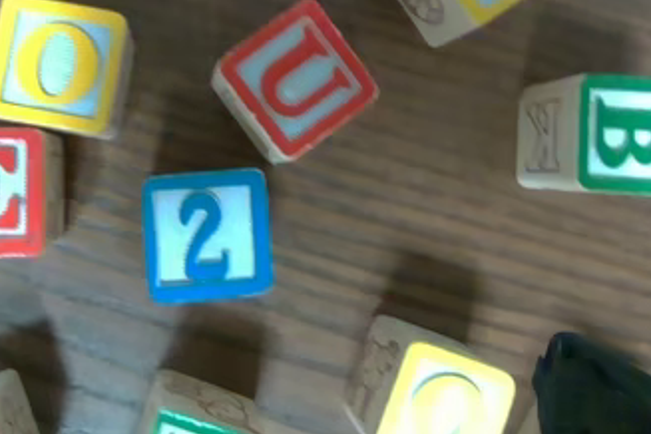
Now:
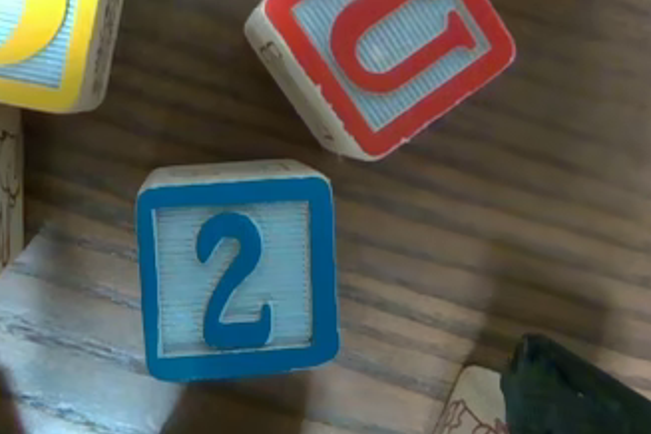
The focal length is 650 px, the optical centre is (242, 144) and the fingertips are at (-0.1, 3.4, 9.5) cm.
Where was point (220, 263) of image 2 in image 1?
[195, 226]
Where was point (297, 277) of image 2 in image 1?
[244, 234]
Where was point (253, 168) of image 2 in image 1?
[216, 168]
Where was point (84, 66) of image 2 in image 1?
[109, 106]
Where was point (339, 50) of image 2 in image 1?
[266, 92]
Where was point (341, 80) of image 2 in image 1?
[268, 110]
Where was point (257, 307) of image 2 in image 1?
[219, 253]
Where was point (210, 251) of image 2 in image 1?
[188, 218]
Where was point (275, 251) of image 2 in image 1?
[230, 217]
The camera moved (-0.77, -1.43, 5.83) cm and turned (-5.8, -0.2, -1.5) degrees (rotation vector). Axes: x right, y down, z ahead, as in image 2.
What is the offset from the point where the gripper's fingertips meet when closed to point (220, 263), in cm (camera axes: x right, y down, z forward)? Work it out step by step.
Match in image 1: (195, 226)
Lens distortion: small
With the camera's turn undone = (195, 226) rotated by (5.8, 0.2, 1.5) degrees = (196, 159)
Disparity in y = 159 − 263 = -104 px
Pixels from centre = 159 − 144 = 15 px
Depth = (focal length × move down − pixels from centre × move ahead) / disparity = (650 × (-1.43) − 15 × 5.83) / (-104) = (-929.5 − 87.45) / (-104) = -1016.95 / (-104) = 9.8 cm
Right of the camera = (x − centre x) × depth / focal length = (220 − 242) × 9.8 / 650 = -0.3 cm
Down from the camera = (y − centre y) × depth / focal length = (263 − 144) × 9.8 / 650 = 1.8 cm
From the fingertips = (right, down, depth) − fingertips = (-0.3, 1.8, 9.8) − (-0.1, 3.4, 9.5) = (-0.2, -1.6, 0.3) cm
Between the fingers? maybe
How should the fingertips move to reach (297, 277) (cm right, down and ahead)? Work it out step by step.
Match in image 1: (244, 234)
Lens distortion: small
With the camera's turn undone = (244, 234) rotated by (5.8, 0.2, 1.5) degrees = (245, 168)
Disparity in y = 168 − 277 = -109 px
Pixels from centre = 168 − 144 = 24 px
Depth = (focal length × move down − pixels from centre × move ahead) / disparity = (650 × (-1.43) − 24 × 5.83) / (-109) = (-929.5 − 139.92) / (-109) = -1069.42 / (-109) = 9.8 cm
Right of the camera = (x − centre x) × depth / focal length = (297 − 242) × 9.8 / 650 = 0.8 cm
Down from the camera = (y − centre y) × depth / focal length = (277 − 144) × 9.8 / 650 = 2.0 cm
From the fingertips = (right, down, depth) − fingertips = (0.8, 2.0, 9.8) − (-0.1, 3.4, 9.5) = (0.9, -1.4, 0.3) cm
Between the fingers? maybe
